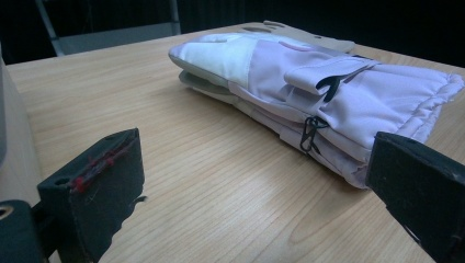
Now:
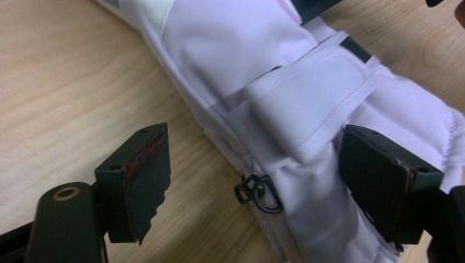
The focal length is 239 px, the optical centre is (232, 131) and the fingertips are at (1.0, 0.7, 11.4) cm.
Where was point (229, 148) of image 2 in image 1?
[295, 132]
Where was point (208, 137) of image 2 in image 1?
[283, 139]
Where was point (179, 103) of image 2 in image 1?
[262, 132]
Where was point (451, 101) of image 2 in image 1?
out of view
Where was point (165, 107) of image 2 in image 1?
[252, 136]
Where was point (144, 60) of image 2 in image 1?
[236, 118]
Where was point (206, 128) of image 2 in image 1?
[281, 132]
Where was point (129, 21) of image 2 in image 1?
[228, 101]
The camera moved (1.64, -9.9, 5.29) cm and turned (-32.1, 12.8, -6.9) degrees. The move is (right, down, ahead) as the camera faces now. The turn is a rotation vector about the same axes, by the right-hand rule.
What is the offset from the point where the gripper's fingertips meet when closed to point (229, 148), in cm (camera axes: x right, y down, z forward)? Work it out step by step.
Same point in image 1: (295, 132)
Lens distortion: small
Without the rotation = (295, 132) rotated by (32.1, -12.8, 6.9) degrees = (253, -9)
Shift in y = -9 − 148 = -157 px
Pixels from centre = -9 − 131 = -140 px
Depth = (focal length × move down − pixels from centre × move ahead) ÷ shift = (239 × (-9.9) − (-140) × 5.29) ÷ (-157) = (-2366.1 − (-740.6)) ÷ (-157) = -1625.5 ÷ (-157) = 10.4 cm
Right of the camera = (x − centre x) × depth ÷ focal length = (229 − 232) × 10.4 ÷ 239 = -0.1 cm
Down from the camera = (y − centre y) × depth ÷ focal length = (148 − 131) × 10.4 ÷ 239 = 0.7 cm
Offset = (right, down, depth) − fingertips = (-0.1, 0.7, 10.4) − (1.0, 0.7, 11.4) = (-1.1, 0.0, -1.0) cm
Is that point where the fingertips would close? yes
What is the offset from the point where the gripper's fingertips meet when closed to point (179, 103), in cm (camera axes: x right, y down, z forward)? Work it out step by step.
Same point in image 1: (262, 132)
Lens distortion: small
Without the rotation = (262, 132) rotated by (32.1, -12.8, 6.9) degrees = (216, -17)
Shift in y = -17 − 103 = -120 px
Pixels from centre = -17 − 131 = -148 px
Depth = (focal length × move down − pixels from centre × move ahead) ÷ shift = (239 × (-9.9) − (-148) × 5.29) ÷ (-120) = (-2366.1 − (-782.92)) ÷ (-120) = -1583.18 ÷ (-120) = 13.2 cm
Right of the camera = (x − centre x) × depth ÷ focal length = (179 − 232) × 13.2 ÷ 239 = -2.9 cm
Down from the camera = (y − centre y) × depth ÷ focal length = (103 − 131) × 13.2 ÷ 239 = -1.5 cm
Offset = (right, down, depth) − fingertips = (-2.9, -1.5, 13.2) − (1.0, 0.7, 11.4) = (-3.9, -2.2, 1.8) cm
Is that point where the fingertips would close? no
